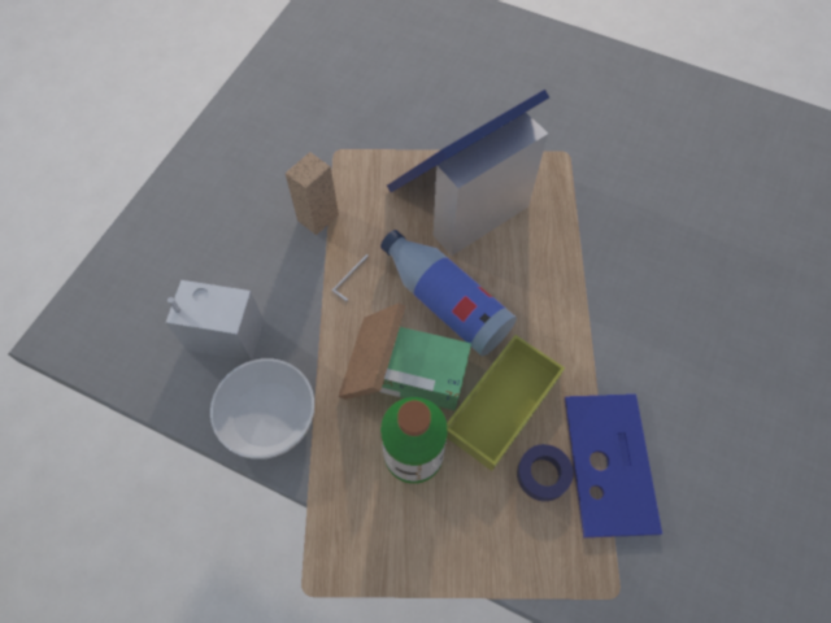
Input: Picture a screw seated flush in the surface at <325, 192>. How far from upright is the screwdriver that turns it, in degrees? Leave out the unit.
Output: 90
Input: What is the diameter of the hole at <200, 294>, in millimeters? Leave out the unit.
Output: 17
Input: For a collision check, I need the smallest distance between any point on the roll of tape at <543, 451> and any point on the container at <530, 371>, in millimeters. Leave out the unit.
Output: 17
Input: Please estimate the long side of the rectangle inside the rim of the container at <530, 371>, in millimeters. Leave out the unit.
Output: 131
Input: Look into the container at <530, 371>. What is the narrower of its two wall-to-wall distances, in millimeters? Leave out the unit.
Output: 60
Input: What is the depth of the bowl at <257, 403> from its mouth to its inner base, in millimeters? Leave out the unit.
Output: 26
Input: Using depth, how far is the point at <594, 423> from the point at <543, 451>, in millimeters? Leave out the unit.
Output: 70
